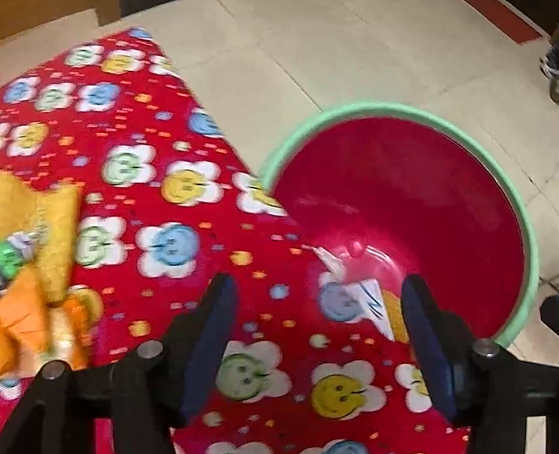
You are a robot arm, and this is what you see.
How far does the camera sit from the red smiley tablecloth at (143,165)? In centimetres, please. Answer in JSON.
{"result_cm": 23.3}

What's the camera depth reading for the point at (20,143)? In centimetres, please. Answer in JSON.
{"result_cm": 23.4}

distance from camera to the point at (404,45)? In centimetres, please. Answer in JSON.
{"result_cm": 122.4}

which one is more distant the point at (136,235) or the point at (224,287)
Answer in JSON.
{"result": "point at (136,235)"}

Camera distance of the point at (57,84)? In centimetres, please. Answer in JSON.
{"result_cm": 26.4}

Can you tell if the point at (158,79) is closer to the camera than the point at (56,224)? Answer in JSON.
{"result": false}

